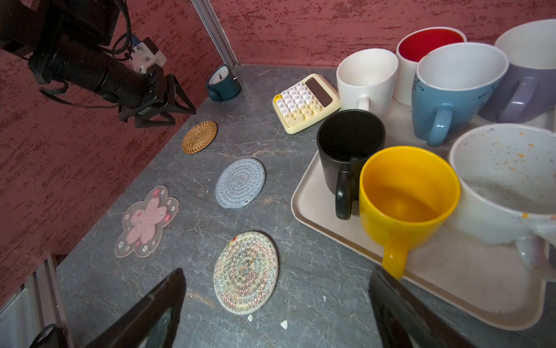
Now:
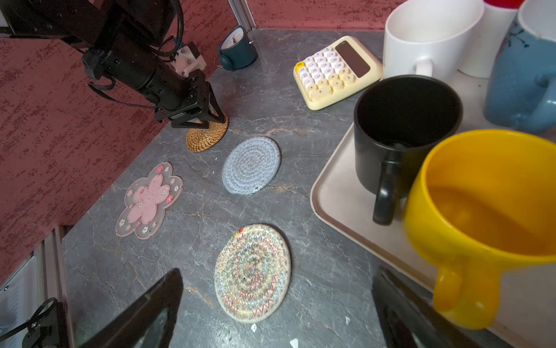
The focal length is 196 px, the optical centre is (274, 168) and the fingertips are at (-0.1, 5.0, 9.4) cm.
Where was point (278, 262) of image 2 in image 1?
[268, 260]
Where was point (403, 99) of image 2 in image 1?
[352, 126]
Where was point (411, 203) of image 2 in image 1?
[359, 200]
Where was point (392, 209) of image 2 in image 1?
[348, 206]
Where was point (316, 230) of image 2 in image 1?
[297, 232]
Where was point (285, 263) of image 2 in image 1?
[273, 261]
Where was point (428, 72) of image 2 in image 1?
[366, 106]
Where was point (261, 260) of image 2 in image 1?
[253, 261]
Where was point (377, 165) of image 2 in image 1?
[336, 175]
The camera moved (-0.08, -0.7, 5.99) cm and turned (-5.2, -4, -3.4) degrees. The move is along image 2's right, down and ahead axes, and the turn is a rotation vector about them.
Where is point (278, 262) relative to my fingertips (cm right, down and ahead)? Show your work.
In image 1: (268, 260)
Lens distortion: small
Corrected for the turn = (268, 260) rotated by (5.2, 4, 3.4) degrees = (277, 239)
Shift in y = 239 − 262 = -23 px
Pixels from centre = 239 − 168 = 71 px
Depth = (focal length × move down − pixels from centre × move ahead) / shift = (196 × (-0.7) − 71 × 5.99) / (-23) = (-137.2 − 425.29) / (-23) = -562.49 / (-23) = 24.5 cm
Right of the camera ≈ 0.5 cm
Down from the camera ≈ 10.9 cm
From the fingertips = (right, down, depth) − fingertips = (0.5, 10.9, 24.5) − (-0.1, 5.0, 9.4) = (0.6, 5.9, 15.1) cm
Would the fingertips close on that exact spot? no
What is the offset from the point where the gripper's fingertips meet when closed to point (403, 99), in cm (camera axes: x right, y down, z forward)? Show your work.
In image 1: (352, 126)
Lens distortion: small
Corrected for the turn = (352, 126) rotated by (5.2, 4, 3.4) degrees = (373, 111)
Shift in x = 373 − 403 = -30 px
Pixels from centre = 373 − 274 = 99 px
Depth = (focal length × move right − pixels from centre × move ahead) / shift = (196 × (-0.08) − 99 × 5.99) / (-30) = (-15.68 − 593.01) / (-30) = -608.69 / (-30) = 20.3 cm
Right of the camera ≈ 13.5 cm
Down from the camera ≈ -6.7 cm
From the fingertips = (right, down, depth) − fingertips = (13.5, -6.7, 20.3) − (-0.1, 5.0, 9.4) = (13.6, -11.7, 10.9) cm
Would the fingertips close on that exact spot? no
